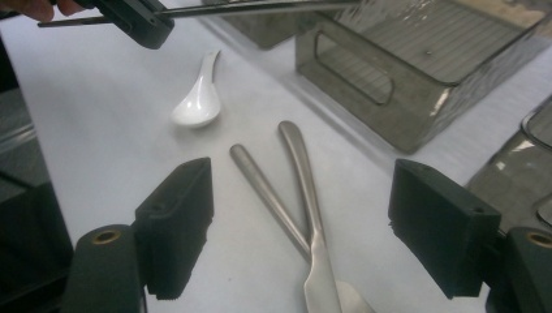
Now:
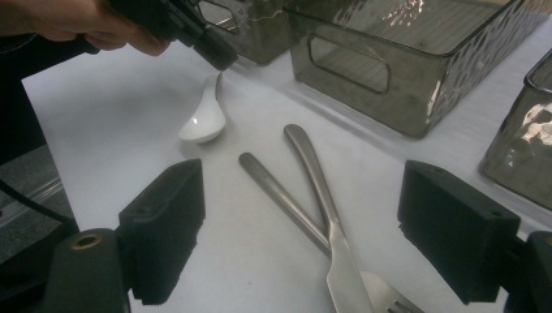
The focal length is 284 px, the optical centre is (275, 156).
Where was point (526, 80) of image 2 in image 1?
[522, 125]
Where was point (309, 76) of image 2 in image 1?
[310, 69]
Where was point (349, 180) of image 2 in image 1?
[337, 188]
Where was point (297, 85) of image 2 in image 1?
[297, 77]
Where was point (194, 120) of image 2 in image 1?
[188, 103]
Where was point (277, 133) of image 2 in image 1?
[272, 128]
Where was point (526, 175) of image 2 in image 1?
[502, 209]
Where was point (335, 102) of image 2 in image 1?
[333, 102]
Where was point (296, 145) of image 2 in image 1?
[289, 144]
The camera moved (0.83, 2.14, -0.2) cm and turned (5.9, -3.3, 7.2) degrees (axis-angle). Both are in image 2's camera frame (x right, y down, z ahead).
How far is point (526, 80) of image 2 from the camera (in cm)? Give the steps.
In image 1: (522, 125)
Lens distortion: small
With the camera's turn undone = (522, 125) rotated by (-5.9, 3.3, -7.2) degrees = (545, 120)
Parallax in y = 120 - 80 = 40 px
Pixels from centre = 120 - 156 = -36 px
Depth = (focal length * move down - pixels from centre * move ahead) / parallax = (284 * 2.14 - (-36) * (-0.2)) / 40 = (607.76 - 7.2) / 40 = 600.56 / 40 = 15.0 cm
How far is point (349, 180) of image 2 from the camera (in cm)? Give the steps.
In image 1: (337, 188)
Lens distortion: small
With the camera's turn undone = (337, 188) rotated by (-5.9, 3.3, -7.2) degrees = (361, 209)
Parallax in y = 209 - 180 = 29 px
Pixels from centre = 209 - 156 = 53 px
Depth = (focal length * move down - pixels from centre * move ahead) / parallax = (284 * 2.14 - 53 * (-0.2)) / 29 = (607.76 - (-10.6)) / 29 = 618.36 / 29 = 21.3 cm
